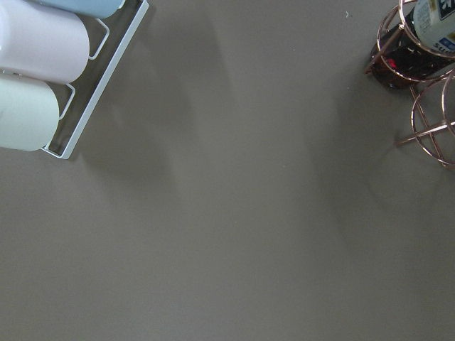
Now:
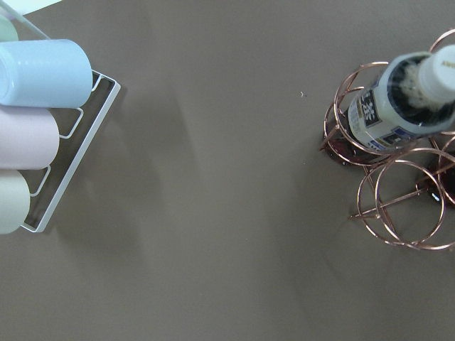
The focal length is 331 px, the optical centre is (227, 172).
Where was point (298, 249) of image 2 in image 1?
[339, 177]
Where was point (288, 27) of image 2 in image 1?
out of view
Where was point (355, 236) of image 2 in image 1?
[399, 165]
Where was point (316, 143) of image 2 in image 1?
[361, 66]
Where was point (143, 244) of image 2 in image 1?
[175, 172]
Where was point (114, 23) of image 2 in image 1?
out of view
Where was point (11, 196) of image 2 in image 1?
[41, 104]
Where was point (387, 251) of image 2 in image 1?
[433, 178]
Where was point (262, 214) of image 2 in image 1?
[301, 142]
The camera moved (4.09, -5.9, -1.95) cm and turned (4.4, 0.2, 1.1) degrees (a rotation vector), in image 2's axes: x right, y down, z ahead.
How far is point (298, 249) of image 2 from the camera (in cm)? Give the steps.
Same point in image 1: (339, 177)
Lens distortion: small
Without the rotation = (339, 177) rotated by (-4.4, -0.2, -1.1) degrees = (338, 200)
Shift in y = 200 - 249 = -49 px
Pixels from centre = 200 - 172 = 28 px
Depth = (focal length * move down - pixels from centre * move ahead) / shift = (331 * (-5.9) - 28 * (-1.95)) / (-49) = (-1952.9 - (-54.6)) / (-49) = -1898.3 / (-49) = 38.7 cm
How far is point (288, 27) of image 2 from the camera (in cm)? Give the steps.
Same point in image 1: out of view, so can't triangulate
Depth ~ 43.3 cm
